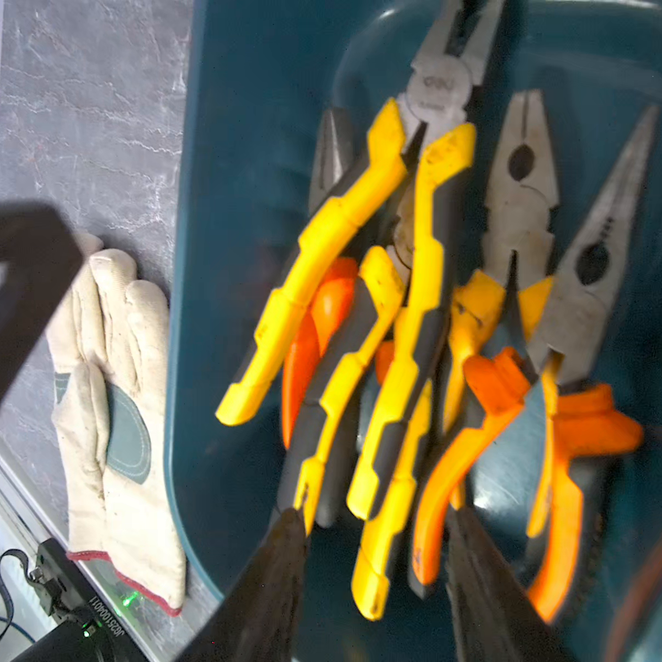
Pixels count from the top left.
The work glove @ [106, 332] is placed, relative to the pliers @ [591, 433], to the left in this shot.
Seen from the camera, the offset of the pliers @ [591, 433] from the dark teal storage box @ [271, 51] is 10 centimetres to the right, 12 centimetres down and 2 centimetres back.
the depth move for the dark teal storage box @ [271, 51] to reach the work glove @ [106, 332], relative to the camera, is farther
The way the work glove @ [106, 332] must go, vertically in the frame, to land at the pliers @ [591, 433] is down.
